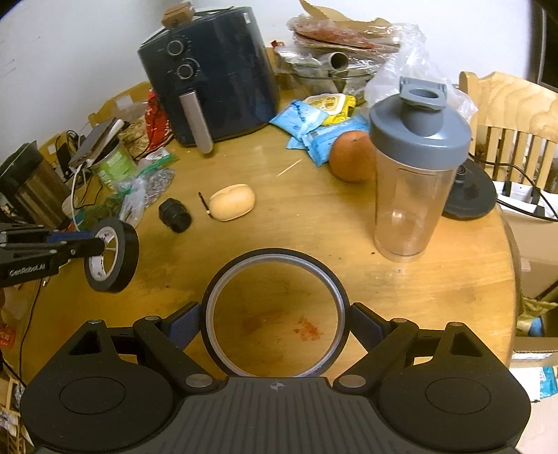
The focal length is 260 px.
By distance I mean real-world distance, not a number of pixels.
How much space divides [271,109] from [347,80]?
180mm

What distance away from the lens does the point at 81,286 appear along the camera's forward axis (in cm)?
39.7

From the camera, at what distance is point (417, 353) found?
0.08 m

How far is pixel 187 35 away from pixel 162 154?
0.961 ft

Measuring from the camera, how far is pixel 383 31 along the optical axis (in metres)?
0.34

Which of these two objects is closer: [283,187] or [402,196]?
[402,196]

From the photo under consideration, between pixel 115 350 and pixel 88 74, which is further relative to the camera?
pixel 88 74

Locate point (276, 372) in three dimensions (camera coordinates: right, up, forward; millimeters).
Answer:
(0, -135, 253)

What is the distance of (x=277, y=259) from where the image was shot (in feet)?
0.49

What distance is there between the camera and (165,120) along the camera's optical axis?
588mm

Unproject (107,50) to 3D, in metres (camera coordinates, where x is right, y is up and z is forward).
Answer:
(-0.625, 0.715, 0.612)

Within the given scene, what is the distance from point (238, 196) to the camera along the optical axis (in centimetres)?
36.8

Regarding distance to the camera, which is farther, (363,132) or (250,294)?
(363,132)

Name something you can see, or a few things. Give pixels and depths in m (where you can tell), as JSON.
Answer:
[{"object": "wooden chair", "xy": [516, 115]}, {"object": "shaker bottle", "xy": [415, 168], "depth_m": 0.173}]

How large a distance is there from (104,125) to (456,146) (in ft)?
2.17

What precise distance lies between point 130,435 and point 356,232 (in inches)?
13.04

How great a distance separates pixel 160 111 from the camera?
1.791ft

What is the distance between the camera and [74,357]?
0.05 metres
